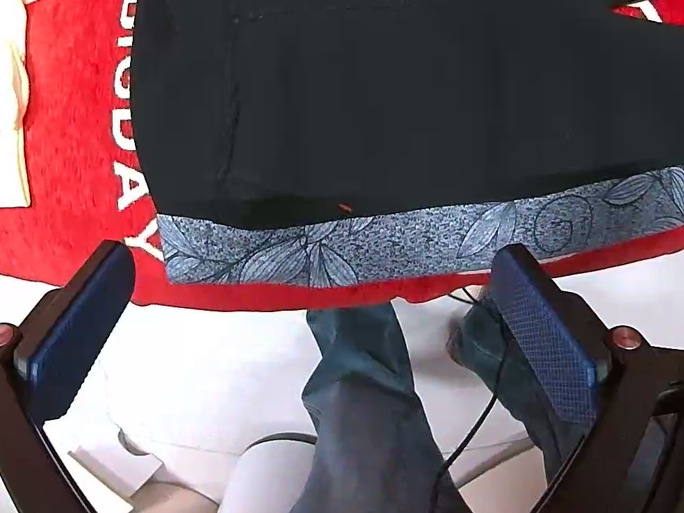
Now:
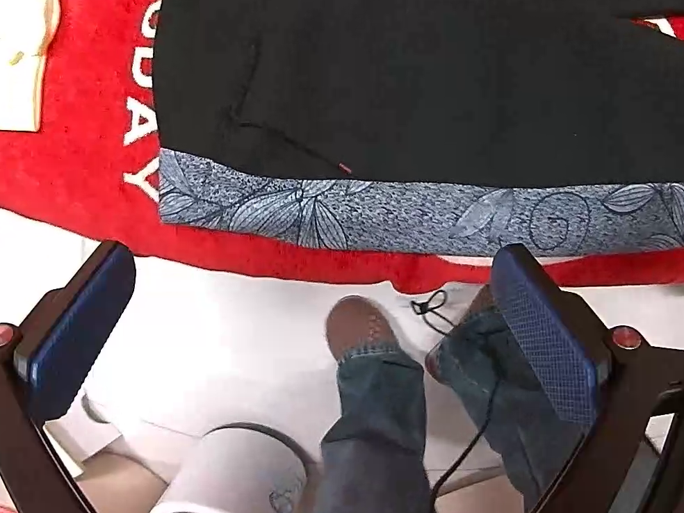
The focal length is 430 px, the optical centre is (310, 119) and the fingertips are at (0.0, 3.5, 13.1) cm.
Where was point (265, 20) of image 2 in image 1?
[239, 64]
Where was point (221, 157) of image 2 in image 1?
[220, 216]
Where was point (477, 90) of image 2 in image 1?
[467, 107]
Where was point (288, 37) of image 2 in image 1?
[266, 78]
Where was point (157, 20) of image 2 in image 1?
[129, 78]
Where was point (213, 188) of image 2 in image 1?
[217, 247]
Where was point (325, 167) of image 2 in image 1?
[325, 209]
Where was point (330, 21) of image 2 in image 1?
[307, 56]
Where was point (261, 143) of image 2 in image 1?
[257, 193]
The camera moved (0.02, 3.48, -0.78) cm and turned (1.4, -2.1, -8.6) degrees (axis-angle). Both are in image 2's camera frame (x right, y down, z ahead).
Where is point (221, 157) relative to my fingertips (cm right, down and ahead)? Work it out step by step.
Match in image 1: (220, 216)
Lens distortion: small
Corrected for the turn = (220, 216) rotated by (-1.4, 2.1, 8.6) degrees = (222, 213)
Disparity in y = 213 - 157 = 56 px
Pixels from centre = 213 - 119 = 94 px
Depth = (focal length * move down - pixels from centre * move ahead) / disparity = (430 * 3.48 - 94 * (-0.78)) / 56 = (1496.4 - (-73.32)) / 56 = 1569.72 / 56 = 28.0 cm
Right of the camera = (x - centre x) * depth / focal length = (221 - 310) * 28.0 / 430 = -5.8 cm
Down from the camera = (y - centre y) * depth / focal length = (157 - 119) * 28.0 / 430 = 2.5 cm
From the fingertips = (right, down, depth) - fingertips = (-5.8, 2.5, 28.0) - (0.0, 3.5, 13.1) = (-5.8, -1.0, 14.9) cm
If I closed now, would that point be between the fingertips? no
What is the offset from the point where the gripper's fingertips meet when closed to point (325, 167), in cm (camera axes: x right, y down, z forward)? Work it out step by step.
Match in image 1: (325, 209)
Lens distortion: small
Corrected for the turn = (325, 209) rotated by (-1.4, 2.1, 8.6) degrees = (326, 223)
Disparity in y = 223 - 167 = 56 px
Pixels from centre = 223 - 119 = 104 px
Depth = (focal length * move down - pixels from centre * move ahead) / disparity = (430 * 3.48 - 104 * (-0.78)) / 56 = (1496.4 - (-81.12)) / 56 = 1577.52 / 56 = 28.2 cm
Right of the camera = (x - centre x) * depth / focal length = (325 - 310) * 28.2 / 430 = 1.0 cm
Down from the camera = (y - centre y) * depth / focal length = (167 - 119) * 28.2 / 430 = 3.1 cm
From the fingertips = (right, down, depth) - fingertips = (1.0, 3.1, 28.2) - (0.0, 3.5, 13.1) = (1.0, -0.4, 15.1) cm
If I closed now, would that point be between the fingertips? no
